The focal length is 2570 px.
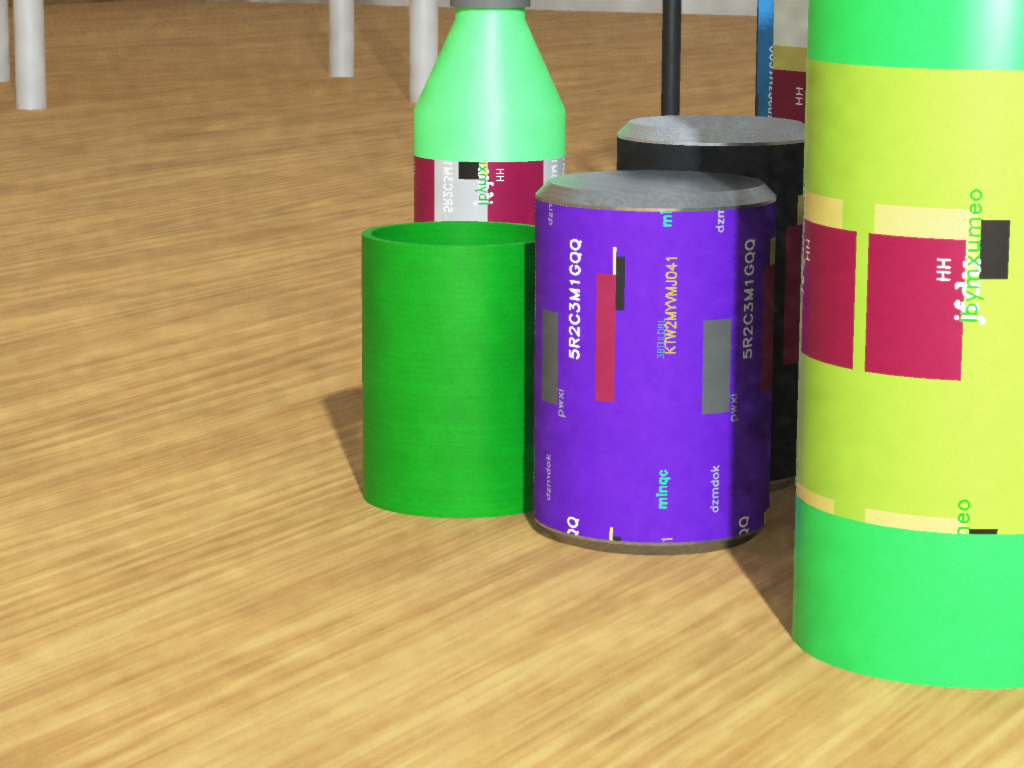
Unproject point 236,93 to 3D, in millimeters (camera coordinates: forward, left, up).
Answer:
(2619, 280, 296)

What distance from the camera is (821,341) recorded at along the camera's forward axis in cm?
65.9

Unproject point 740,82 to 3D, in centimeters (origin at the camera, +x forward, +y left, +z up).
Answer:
(281.4, -25.0, 33.0)

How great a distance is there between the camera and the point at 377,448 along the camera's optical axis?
0.83 metres

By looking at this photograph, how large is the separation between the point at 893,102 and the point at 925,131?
0.01 m

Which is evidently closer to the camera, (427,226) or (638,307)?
(638,307)

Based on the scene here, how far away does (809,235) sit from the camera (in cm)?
66.4

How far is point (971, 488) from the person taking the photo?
0.64 meters

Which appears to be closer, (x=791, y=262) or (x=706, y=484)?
(x=706, y=484)

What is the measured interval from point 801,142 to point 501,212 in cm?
14.1

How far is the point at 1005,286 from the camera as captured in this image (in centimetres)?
62.9

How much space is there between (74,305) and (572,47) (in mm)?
2275

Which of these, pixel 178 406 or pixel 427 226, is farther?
pixel 178 406

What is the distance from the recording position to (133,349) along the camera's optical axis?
113.0 centimetres

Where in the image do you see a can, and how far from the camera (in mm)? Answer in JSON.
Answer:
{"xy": [653, 360], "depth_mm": 763}

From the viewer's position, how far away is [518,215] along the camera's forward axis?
94.4cm

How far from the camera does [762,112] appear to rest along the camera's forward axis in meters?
1.04

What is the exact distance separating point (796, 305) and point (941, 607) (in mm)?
223
